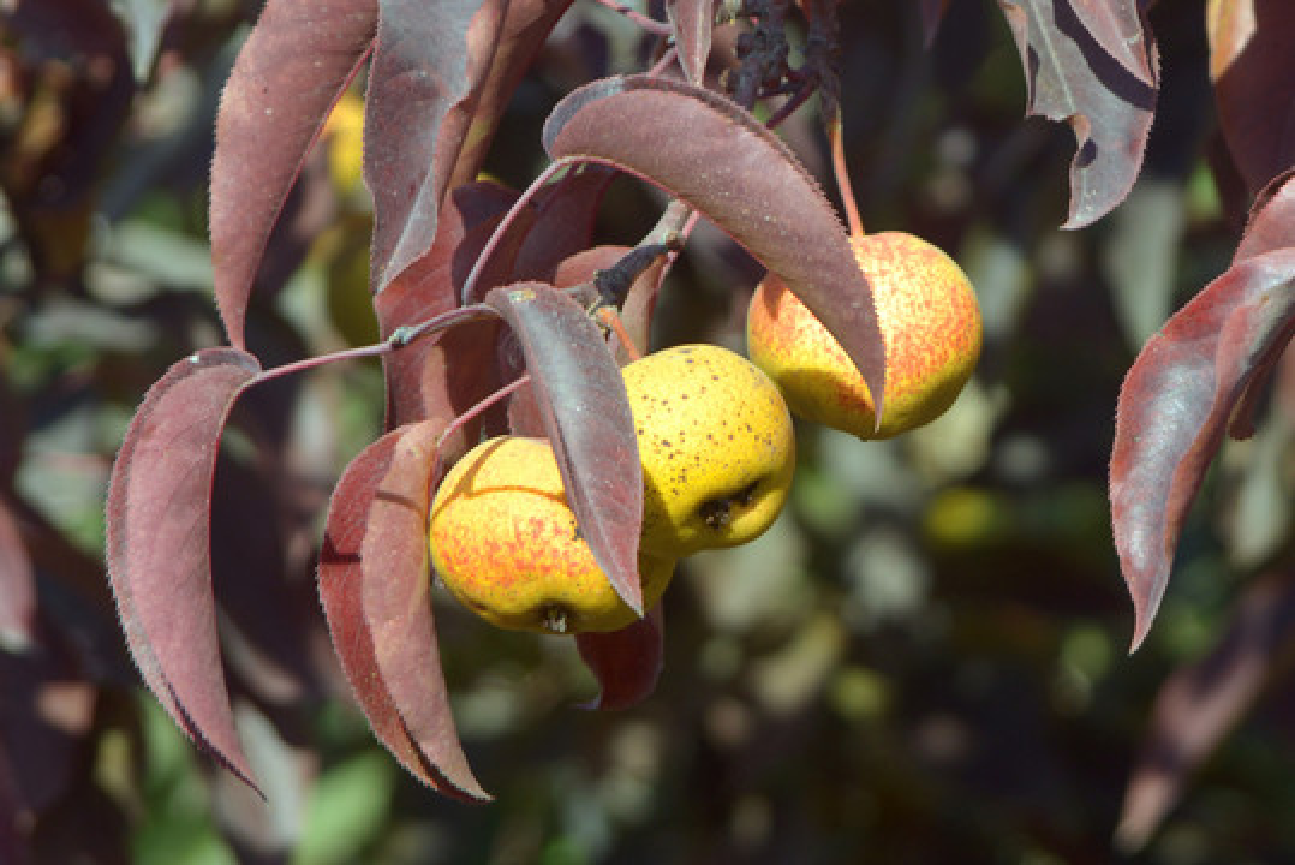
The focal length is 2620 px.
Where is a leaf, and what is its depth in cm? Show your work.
Location: (178, 546)
Opposite edges: (178, 364), (198, 743)
Apparent size = √((198 − 178)² + (743 − 364)²) = 380 px
Physical size ≈ 6.5 cm
Distance = focal length × physical size ÷ apparent size = 2620 × 6.5 ÷ 380 = 44.8 cm
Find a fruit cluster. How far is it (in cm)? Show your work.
Location: (705, 445)
Opposite edges: (450, 589), (969, 291)
Apparent size = √((969 − 450)² + (589 − 291)²) = 598 px
Physical size ≈ 10.3 cm
Distance = focal length × physical size ÷ apparent size = 2620 × 10.3 ÷ 598 = 45.1 cm
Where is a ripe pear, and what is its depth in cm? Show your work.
Location: (524, 544)
Opposite edges: (448, 474), (618, 628)
Apparent size = √((618 − 448)² + (628 − 474)²) = 229 px
Physical size ≈ 3.9 cm
Distance = focal length × physical size ÷ apparent size = 2620 × 3.9 ÷ 229 = 44.6 cm
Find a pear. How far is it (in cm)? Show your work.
Location: (906, 332)
Opposite edges: (767, 373), (979, 308)
Apparent size = √((979 − 767)² + (373 − 308)²) = 222 px
Physical size ≈ 4.0 cm
Distance = focal length × physical size ÷ apparent size = 2620 × 4.0 ÷ 222 = 47.2 cm
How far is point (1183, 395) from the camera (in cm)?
43.0
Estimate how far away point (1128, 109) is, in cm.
46.9
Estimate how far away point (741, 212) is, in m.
0.43
